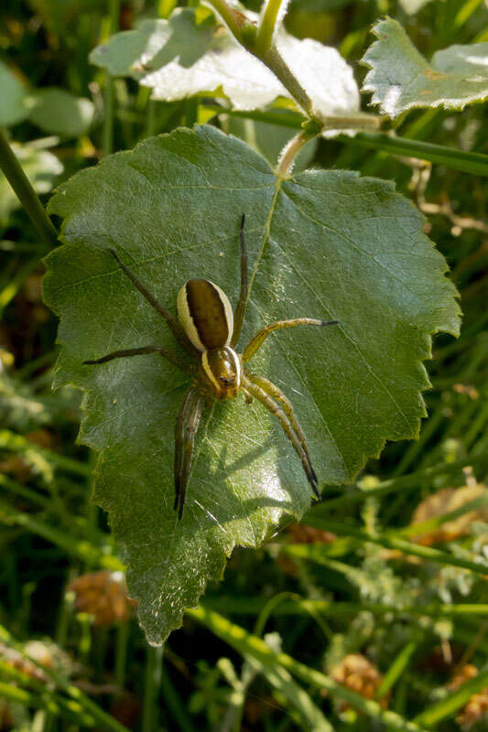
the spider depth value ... 10.4 centimetres
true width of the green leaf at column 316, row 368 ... 4.4 centimetres
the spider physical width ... 2.9 centimetres
